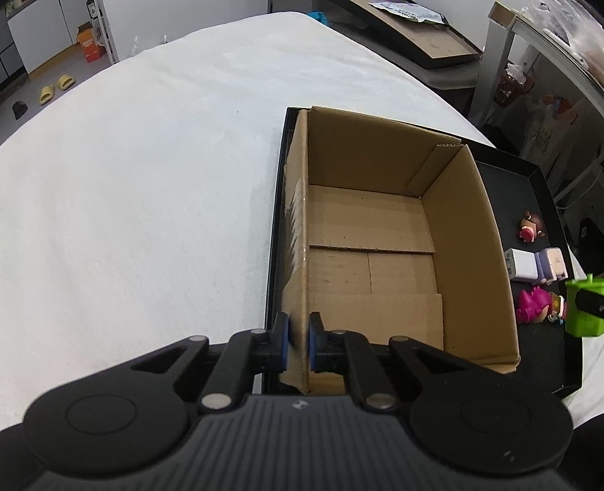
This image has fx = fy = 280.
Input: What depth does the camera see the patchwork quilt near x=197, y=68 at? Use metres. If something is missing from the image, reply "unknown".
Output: unknown
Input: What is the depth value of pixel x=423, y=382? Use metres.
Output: roughly 0.065 m
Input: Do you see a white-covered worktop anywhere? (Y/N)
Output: Y
